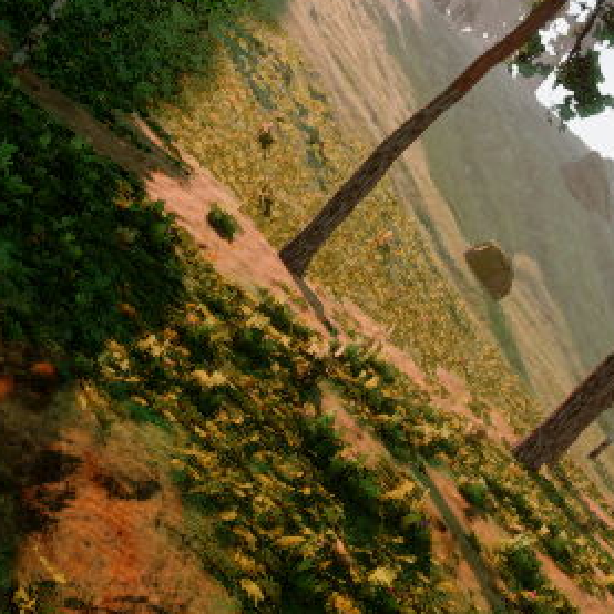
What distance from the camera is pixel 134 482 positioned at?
5337 mm

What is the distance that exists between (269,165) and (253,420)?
19.2 metres

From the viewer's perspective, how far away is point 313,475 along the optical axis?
25.6ft

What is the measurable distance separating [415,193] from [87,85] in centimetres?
3236

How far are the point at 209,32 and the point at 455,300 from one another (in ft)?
59.0

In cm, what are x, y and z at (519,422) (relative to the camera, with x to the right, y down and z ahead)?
(962, 529, 3229)

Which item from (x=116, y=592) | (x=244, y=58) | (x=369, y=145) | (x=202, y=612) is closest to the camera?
(x=116, y=592)

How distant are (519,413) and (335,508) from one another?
27.6 m

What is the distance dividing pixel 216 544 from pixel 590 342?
73362 mm

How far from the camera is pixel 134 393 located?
20.3 feet

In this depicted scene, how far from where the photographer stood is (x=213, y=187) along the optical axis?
18776mm

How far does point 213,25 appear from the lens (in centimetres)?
3089

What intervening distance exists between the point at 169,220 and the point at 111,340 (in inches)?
151

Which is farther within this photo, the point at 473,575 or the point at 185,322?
the point at 473,575

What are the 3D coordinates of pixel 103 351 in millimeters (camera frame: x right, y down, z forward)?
(-1862, 411, 6383)

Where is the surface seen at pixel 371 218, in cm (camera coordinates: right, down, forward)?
(284, -393, 3217)

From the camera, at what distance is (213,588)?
516cm

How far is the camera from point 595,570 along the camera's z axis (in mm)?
13741

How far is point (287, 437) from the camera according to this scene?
7.89 m

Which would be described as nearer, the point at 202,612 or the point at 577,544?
the point at 202,612

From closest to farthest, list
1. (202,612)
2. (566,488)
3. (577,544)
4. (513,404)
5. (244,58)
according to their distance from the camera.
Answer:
(202,612) < (577,544) < (566,488) < (244,58) < (513,404)

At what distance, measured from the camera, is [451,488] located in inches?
438

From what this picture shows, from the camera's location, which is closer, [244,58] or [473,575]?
[473,575]
